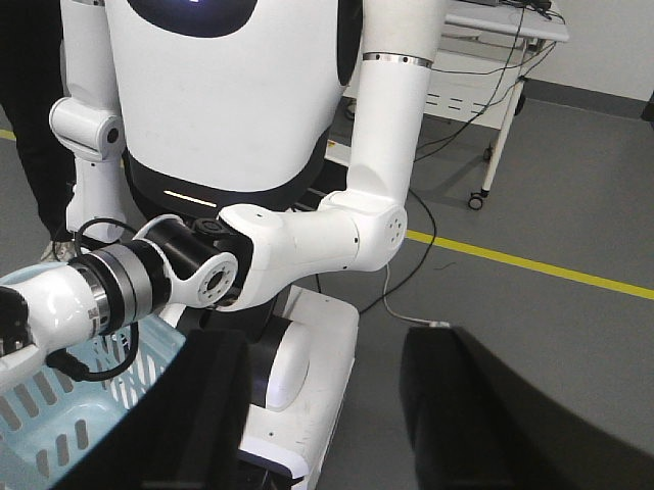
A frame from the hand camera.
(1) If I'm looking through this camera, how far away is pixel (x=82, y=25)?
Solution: 68 centimeters
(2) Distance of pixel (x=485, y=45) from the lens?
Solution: 202 centimeters
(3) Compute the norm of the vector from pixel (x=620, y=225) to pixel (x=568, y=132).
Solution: 87 centimeters
